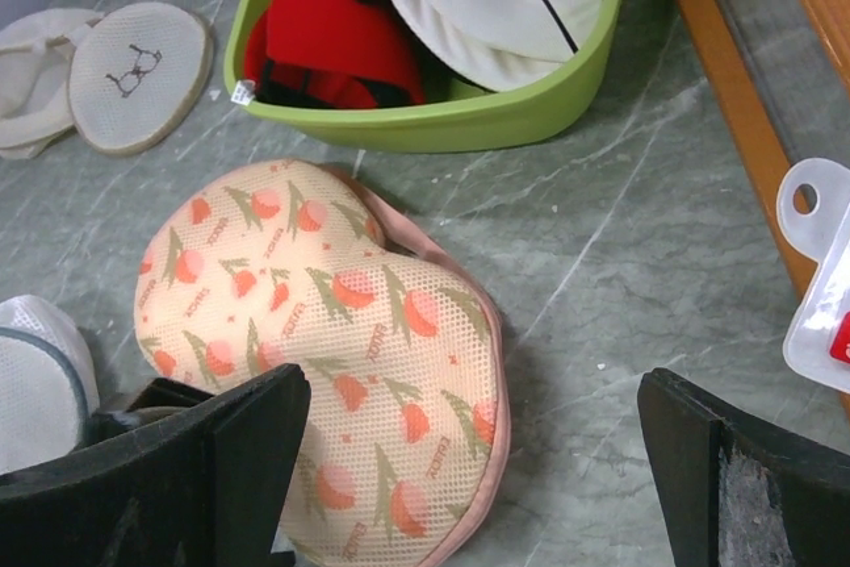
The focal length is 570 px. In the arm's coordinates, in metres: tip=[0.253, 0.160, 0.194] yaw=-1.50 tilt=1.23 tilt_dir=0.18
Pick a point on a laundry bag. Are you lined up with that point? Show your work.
Laundry bag: at (276, 283)
Where the gripper would land if it went straight down: (591, 453)
Offset right in the image ≈ -0.183 m
Offset up in the image ≈ 0.104 m
Image right, in the arm's axes = (cos(yaw), sin(yaw)) = (cos(-1.50), sin(-1.50)) = (0.071, -0.997)
Image up, in the arm's axes = (-sin(yaw), cos(yaw)) = (0.997, 0.071)
Move = offset right × image right + offset up × image up = -0.183 × (0.071, -0.997) + 0.104 × (0.997, 0.071) = (0.091, 0.190) m
Target = tip + move = (0.253, 0.160) + (0.091, 0.190) = (0.344, 0.350) m
Distance to move = √(0.091² + 0.190²) = 0.211 m
Lined up (within 0.02 m)? 0.211 ≥ 0.02, so no
